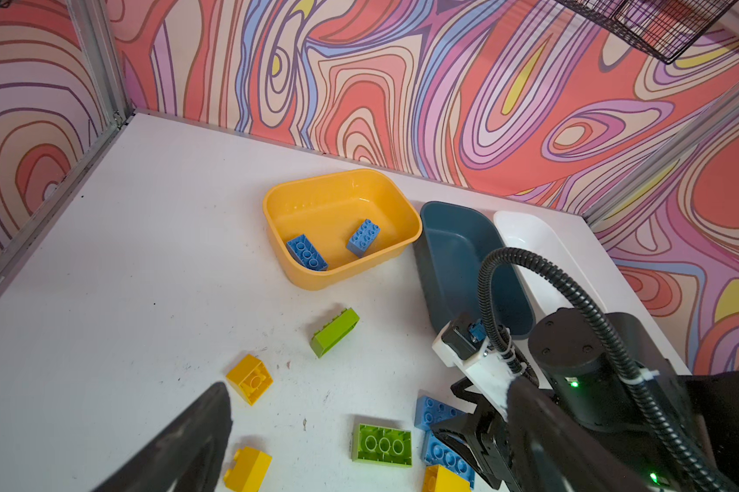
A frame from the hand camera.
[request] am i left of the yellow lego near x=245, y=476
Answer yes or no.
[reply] No.
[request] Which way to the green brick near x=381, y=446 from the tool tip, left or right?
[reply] Right, that's it.
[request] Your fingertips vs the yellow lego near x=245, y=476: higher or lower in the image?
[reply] In the image, the fingertips appear higher than the yellow lego near x=245, y=476.
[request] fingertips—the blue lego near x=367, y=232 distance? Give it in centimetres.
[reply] Distance is 41.3 cm.
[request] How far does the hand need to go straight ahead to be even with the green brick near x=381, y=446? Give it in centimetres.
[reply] About 13.2 cm.
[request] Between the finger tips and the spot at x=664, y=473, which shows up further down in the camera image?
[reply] In the camera image, the spot at x=664, y=473 appears further down.
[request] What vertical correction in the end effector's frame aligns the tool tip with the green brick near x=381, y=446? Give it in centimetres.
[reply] Move the gripper 26.0 cm down.
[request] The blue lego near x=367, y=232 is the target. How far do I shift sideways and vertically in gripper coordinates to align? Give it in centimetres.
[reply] The gripper should go 0.9 cm right and 13.6 cm down.
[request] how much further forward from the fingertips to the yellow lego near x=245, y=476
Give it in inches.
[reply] 3.4 in.
